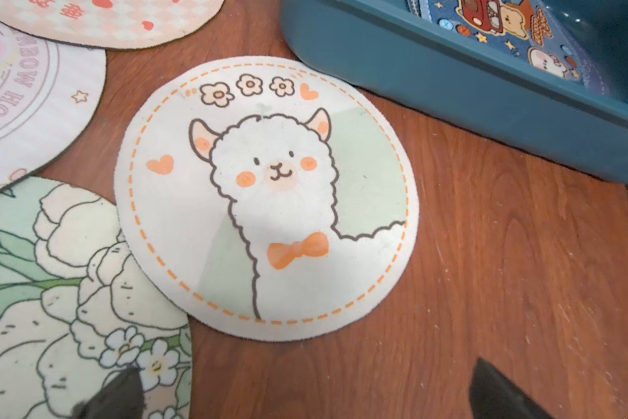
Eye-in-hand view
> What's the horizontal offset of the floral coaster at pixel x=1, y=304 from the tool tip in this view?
About 128 mm left.
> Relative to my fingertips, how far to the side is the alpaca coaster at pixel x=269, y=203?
23 mm left.
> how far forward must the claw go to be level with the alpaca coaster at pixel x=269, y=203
That'd be 101 mm.
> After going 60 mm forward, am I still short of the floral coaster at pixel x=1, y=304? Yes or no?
no
